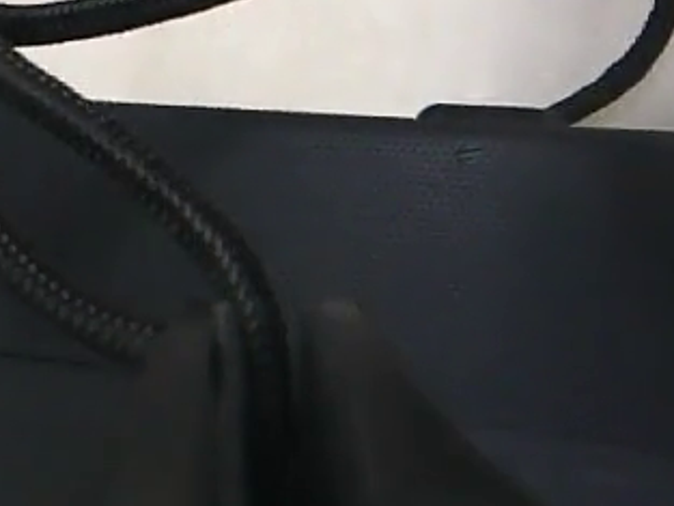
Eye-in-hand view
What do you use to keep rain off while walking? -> An umbrella
How far are point (59, 399) and the spot @ (621, 263) from each other? Answer in centimetres. -> 10.2 cm.
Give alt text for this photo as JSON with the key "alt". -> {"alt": "Dim close-up of a dark braided cord between gripper fingers, with a dark panel and a pale background behind"}
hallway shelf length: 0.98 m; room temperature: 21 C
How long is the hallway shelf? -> 0.98 m
Report the depth value at point (528, 250). Answer in centimetres. -> 19.1 cm.
nearer the camera? the spot @ (621, 263) or point (666, 48) -> The spot @ (621, 263).
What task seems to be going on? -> The gripper seems to be handling a dark braided cord beside a dark surface.
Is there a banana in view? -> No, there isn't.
